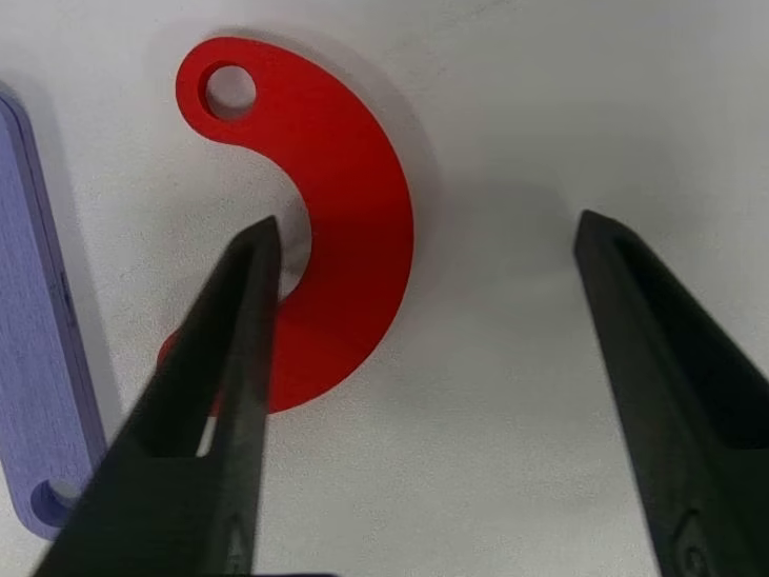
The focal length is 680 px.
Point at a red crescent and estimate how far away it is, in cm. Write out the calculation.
Position in the image: (334, 222)
Edge pixels: (261, 41), (360, 365)
Apparent span = √((360 − 261)² + (365 − 41)²) = 339 px
Real span ≈ 5.9 cm
Depth = focal length × real span ÷ apparent span = 680 × 5.9 ÷ 339 = 11.8 cm
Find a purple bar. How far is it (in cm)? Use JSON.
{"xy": [2, 300], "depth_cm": 12.4}
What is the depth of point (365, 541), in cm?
13.6
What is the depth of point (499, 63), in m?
0.120
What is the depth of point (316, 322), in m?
0.123
